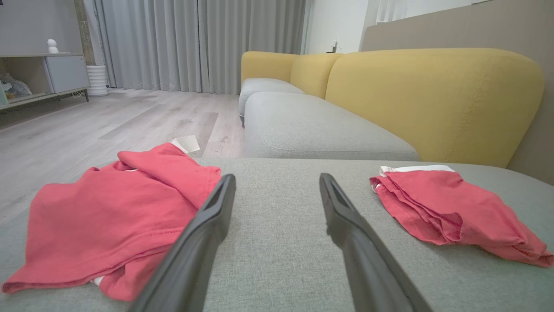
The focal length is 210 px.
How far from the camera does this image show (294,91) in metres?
1.843

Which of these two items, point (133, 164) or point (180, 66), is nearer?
point (133, 164)

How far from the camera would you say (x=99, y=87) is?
2.538 meters

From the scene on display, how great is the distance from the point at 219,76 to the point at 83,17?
1.746 m

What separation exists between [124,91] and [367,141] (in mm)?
3580

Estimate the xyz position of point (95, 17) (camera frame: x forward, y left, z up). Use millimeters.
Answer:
(2777, 2539, 2069)

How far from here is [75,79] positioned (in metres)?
2.058

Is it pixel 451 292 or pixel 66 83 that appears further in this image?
pixel 66 83

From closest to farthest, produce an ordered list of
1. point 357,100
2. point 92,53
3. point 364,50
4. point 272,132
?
point 272,132 < point 357,100 < point 364,50 < point 92,53

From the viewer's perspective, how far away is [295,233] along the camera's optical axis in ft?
0.804

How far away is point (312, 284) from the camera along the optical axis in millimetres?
192

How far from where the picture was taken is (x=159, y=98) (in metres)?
2.755

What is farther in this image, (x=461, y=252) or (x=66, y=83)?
(x=66, y=83)

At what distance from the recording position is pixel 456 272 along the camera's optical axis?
213 mm

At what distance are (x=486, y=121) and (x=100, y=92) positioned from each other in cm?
354.7

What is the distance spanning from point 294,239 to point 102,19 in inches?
163.97

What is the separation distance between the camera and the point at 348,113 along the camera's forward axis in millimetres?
1071

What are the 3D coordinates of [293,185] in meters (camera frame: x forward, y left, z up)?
(0.339, -0.026, -0.032)

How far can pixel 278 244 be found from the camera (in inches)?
9.01

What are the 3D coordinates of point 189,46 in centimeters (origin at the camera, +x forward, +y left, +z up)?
(315.2, 133.5, 180.1)

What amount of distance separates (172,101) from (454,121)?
280.6 cm

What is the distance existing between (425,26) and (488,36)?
38.8cm

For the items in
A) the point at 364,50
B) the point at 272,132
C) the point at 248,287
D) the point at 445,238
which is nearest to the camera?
the point at 248,287
